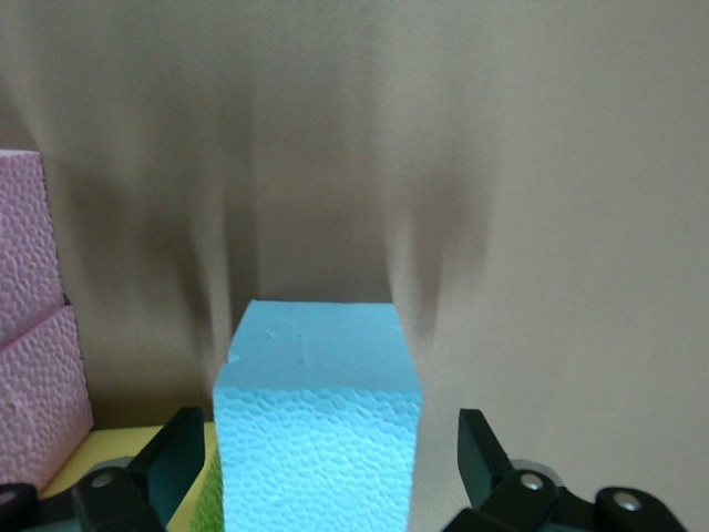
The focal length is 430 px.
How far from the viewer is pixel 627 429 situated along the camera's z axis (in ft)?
0.685

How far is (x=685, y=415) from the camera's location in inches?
8.19

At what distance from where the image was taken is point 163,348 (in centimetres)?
17.9

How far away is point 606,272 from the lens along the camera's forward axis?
0.589ft

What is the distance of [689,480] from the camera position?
0.222 m

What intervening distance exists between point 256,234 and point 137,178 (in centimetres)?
4.7

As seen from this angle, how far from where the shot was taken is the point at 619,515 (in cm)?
9.1

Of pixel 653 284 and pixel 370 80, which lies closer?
pixel 370 80

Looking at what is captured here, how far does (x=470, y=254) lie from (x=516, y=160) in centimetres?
4.0

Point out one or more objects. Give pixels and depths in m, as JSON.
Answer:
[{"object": "light blue cube", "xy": [319, 426], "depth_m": 0.121}]

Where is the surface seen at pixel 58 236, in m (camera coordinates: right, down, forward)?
(-0.113, -0.013, 0.161)

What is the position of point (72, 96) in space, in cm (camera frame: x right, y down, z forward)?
(-9.8, -5.9, 14.6)

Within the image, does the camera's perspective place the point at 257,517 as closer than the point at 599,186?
Yes

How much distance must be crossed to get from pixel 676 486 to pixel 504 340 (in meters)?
0.136

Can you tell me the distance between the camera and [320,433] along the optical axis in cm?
12.2

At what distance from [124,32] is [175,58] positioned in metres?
0.017

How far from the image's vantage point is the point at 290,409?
11.9 centimetres

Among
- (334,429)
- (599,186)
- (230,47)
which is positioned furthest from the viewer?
(599,186)
